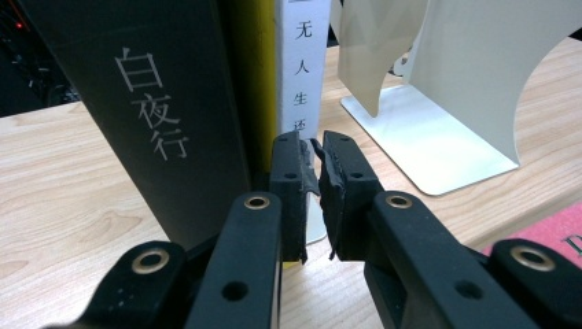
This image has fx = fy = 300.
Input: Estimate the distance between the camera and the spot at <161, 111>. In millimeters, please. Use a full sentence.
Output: The photo places the spot at <161, 111> at a depth of 79 mm.
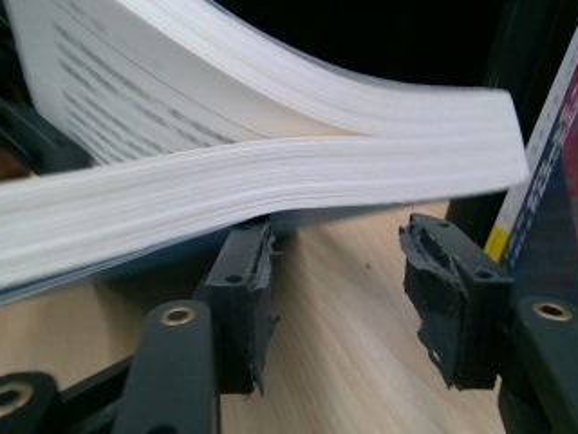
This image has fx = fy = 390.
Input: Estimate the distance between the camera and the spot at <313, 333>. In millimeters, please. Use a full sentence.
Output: The photo places the spot at <313, 333> at a depth of 250 mm.
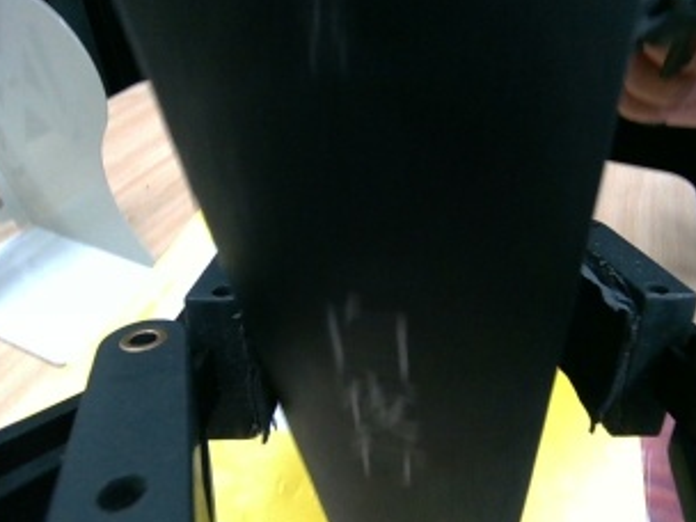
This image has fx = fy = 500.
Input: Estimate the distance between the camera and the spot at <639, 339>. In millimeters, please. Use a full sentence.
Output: The photo places the spot at <639, 339> at a depth of 72 mm.
